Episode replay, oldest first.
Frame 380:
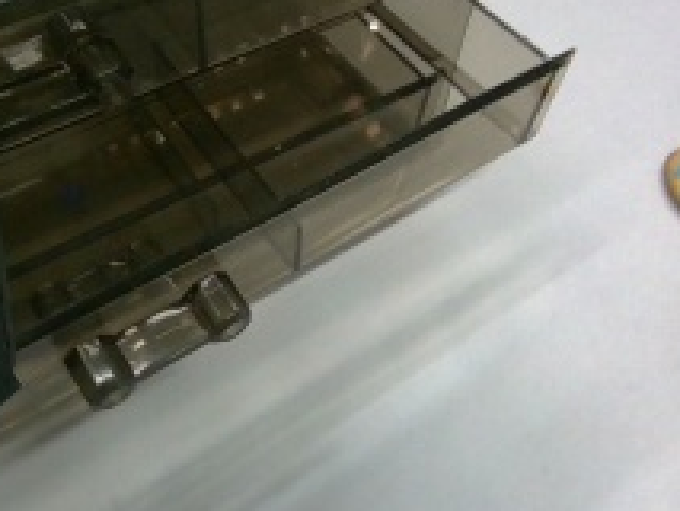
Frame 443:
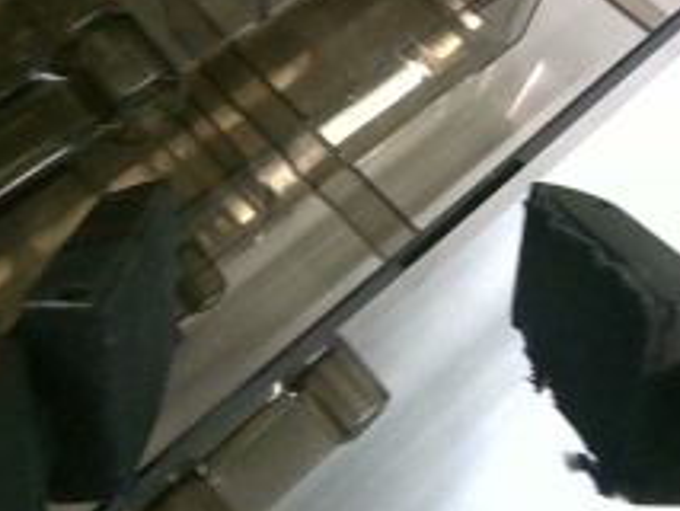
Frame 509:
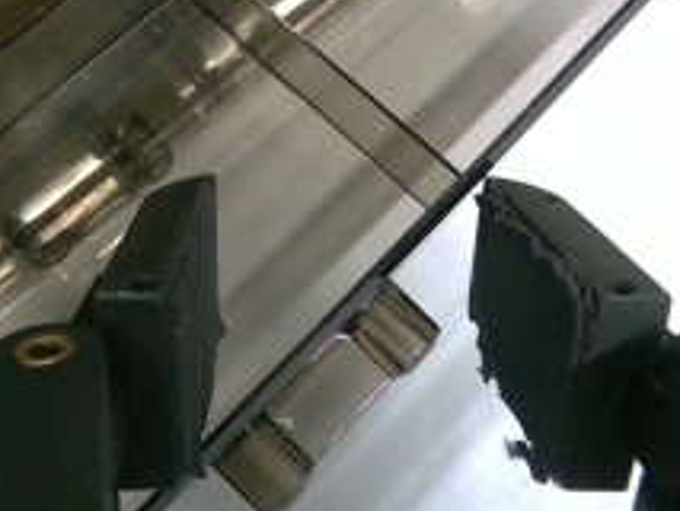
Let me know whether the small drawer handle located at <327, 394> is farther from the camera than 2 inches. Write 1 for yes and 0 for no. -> 1
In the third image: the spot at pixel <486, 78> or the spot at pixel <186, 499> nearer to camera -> The spot at pixel <186, 499>.
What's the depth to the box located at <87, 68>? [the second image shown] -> About 2.6 inches.
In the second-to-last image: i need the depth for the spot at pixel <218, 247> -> About 5.6 inches.
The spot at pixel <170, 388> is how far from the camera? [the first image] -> About 7.0 inches.
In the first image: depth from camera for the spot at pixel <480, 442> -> About 7.1 inches.
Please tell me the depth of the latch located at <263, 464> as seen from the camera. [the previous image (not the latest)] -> About 3.1 inches.
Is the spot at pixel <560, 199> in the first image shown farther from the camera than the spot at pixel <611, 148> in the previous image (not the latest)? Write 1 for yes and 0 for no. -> 1
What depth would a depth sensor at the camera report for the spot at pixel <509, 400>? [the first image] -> About 7.4 inches.
